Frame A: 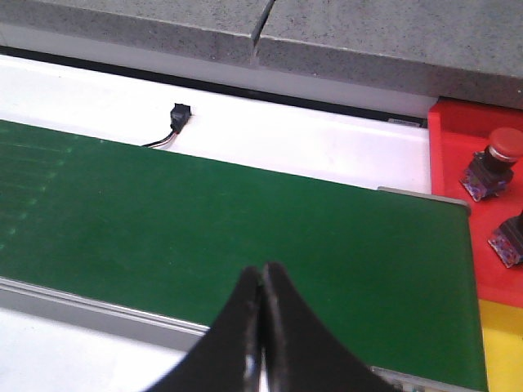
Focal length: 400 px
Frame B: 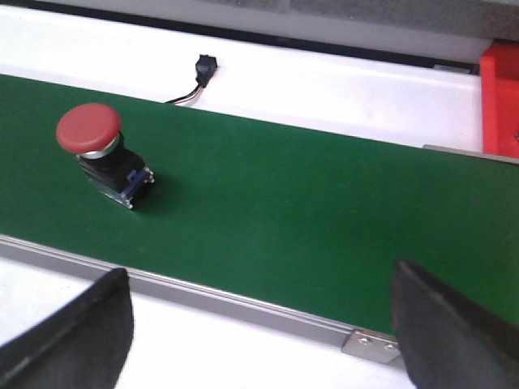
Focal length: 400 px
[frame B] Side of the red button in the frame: left.
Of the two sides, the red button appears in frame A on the right.
